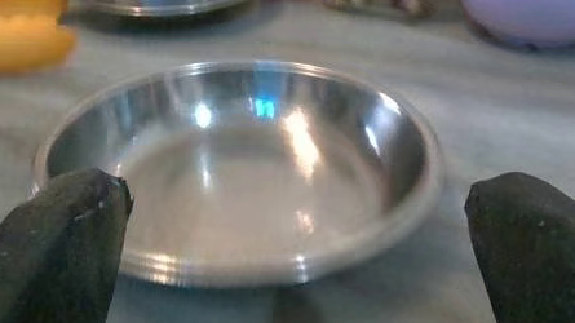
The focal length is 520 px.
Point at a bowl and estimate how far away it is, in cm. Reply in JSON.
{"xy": [240, 166], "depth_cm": 22.8}
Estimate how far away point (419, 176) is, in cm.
18.1
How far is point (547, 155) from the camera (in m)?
0.246
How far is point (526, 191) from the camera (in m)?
0.084
